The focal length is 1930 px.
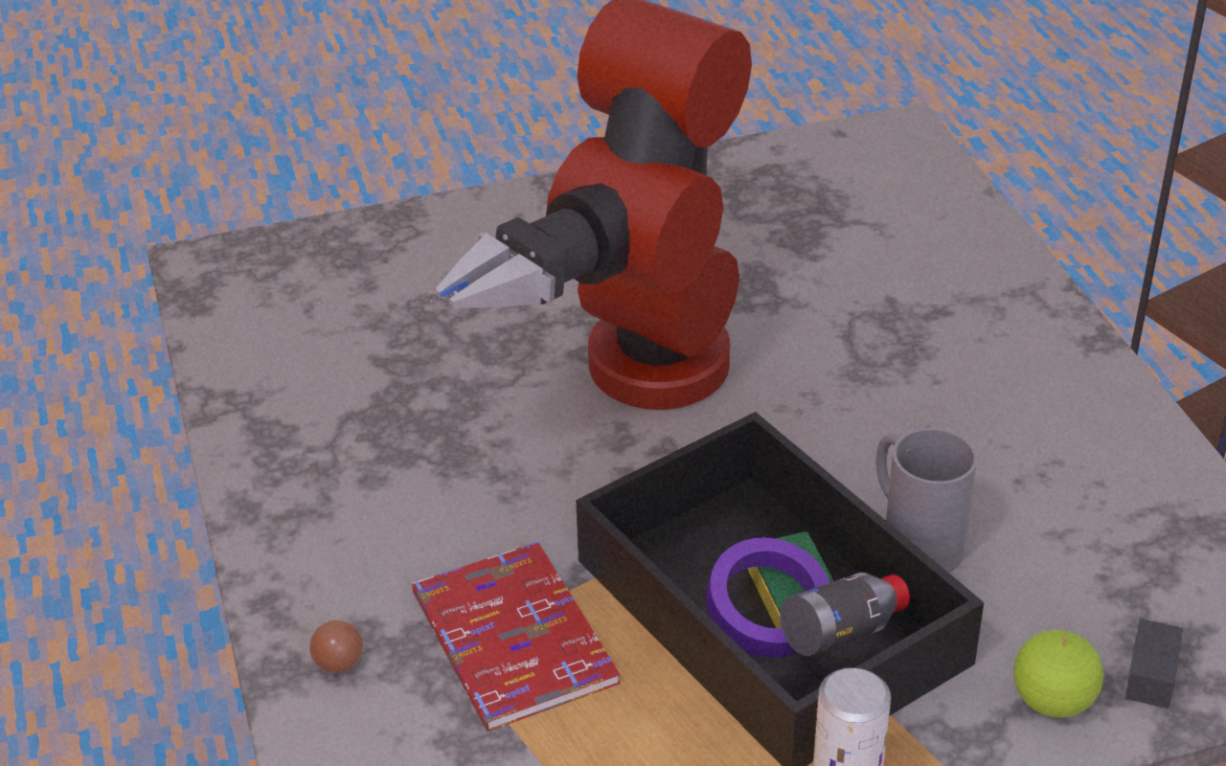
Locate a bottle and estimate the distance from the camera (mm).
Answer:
[841,611], 1553 mm

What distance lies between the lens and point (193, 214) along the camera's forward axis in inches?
138.71

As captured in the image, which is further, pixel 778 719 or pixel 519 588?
pixel 519 588

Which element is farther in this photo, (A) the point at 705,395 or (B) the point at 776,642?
(A) the point at 705,395

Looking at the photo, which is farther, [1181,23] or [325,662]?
[1181,23]

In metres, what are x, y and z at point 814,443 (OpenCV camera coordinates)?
(0.193, 0.058, 1.853)

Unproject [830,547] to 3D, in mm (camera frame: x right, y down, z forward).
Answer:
(196, 148, 1739)

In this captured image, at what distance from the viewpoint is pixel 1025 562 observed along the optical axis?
1725mm

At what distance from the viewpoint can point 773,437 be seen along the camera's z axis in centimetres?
174.8

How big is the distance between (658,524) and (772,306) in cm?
35.4

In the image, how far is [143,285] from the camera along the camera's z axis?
3.356 metres

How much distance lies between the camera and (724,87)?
1719 millimetres

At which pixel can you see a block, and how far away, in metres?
(1154, 664), 1.588 metres

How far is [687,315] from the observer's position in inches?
71.82

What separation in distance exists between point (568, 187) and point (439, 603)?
0.379 m

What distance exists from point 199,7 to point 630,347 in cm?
252.3

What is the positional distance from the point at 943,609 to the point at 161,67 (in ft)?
8.953

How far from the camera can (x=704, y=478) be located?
176.7cm

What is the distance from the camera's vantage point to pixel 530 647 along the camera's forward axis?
1640mm
